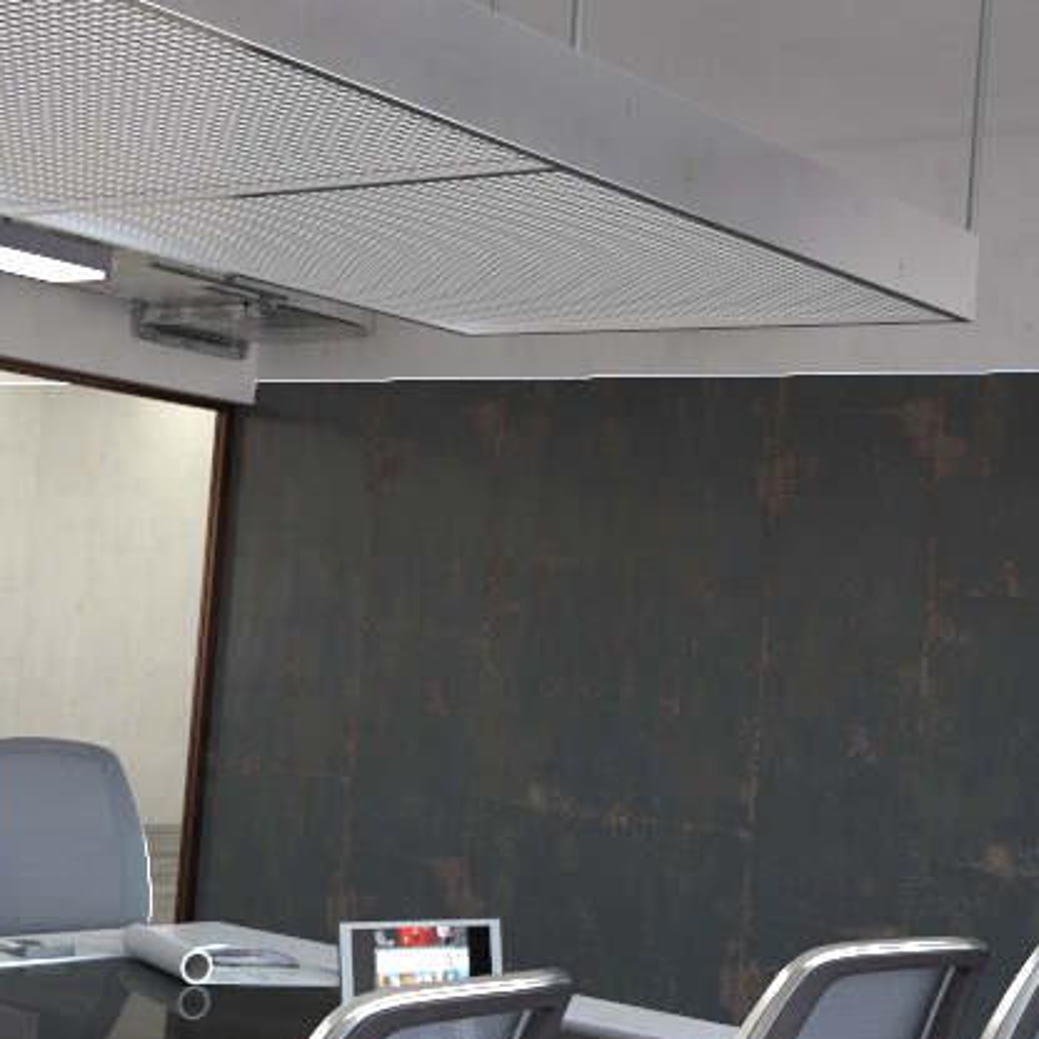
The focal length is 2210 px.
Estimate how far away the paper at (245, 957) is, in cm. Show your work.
Opposite edges: (124, 951), (336, 954)
Actual size ≈ 45.6 cm
Size in the image = sqrt((336 - 124)^2 + (954 - 951)^2) = 212 px
Distance from the camera = focal length * actual size / size in the image = 2210 * 45.6 / 212 = 475.4 cm
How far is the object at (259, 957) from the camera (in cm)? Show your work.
Opposite edges: (210, 955), (298, 962)
Actual size ≈ 19.3 cm
Size in the image = sqrt((298 - 210)^2 + (962 - 955)^2) = 88 px
Distance from the camera = focal length * actual size / size in the image = 2210 * 19.3 / 88 = 484.7 cm
